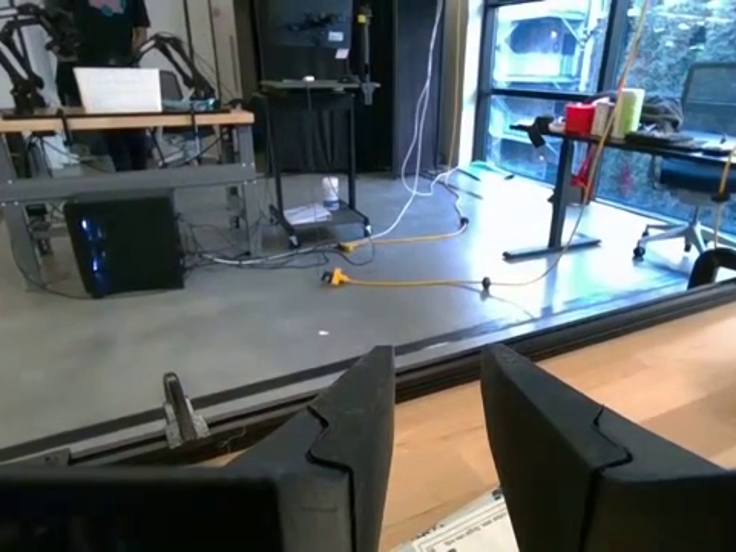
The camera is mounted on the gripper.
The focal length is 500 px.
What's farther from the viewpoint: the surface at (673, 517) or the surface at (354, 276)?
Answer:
surface at (354, 276)
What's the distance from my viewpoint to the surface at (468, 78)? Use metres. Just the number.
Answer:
4.91
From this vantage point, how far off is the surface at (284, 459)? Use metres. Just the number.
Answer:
0.06
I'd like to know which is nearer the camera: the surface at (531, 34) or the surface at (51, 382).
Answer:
surface at (51, 382)
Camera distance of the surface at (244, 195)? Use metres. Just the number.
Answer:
3.10
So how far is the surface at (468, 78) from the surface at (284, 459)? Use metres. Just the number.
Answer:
5.34
